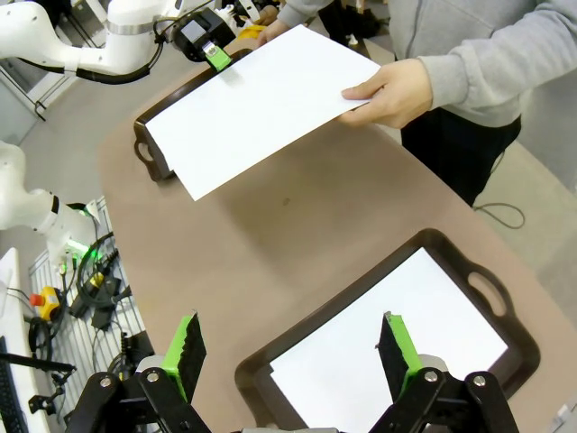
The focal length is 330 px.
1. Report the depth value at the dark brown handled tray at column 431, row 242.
Estimated at 475 millimetres.
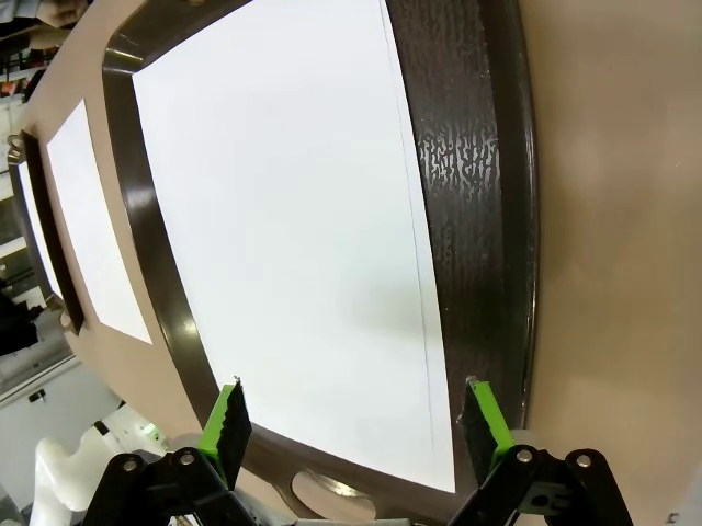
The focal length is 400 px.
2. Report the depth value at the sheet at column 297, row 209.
Estimated at 201 millimetres.
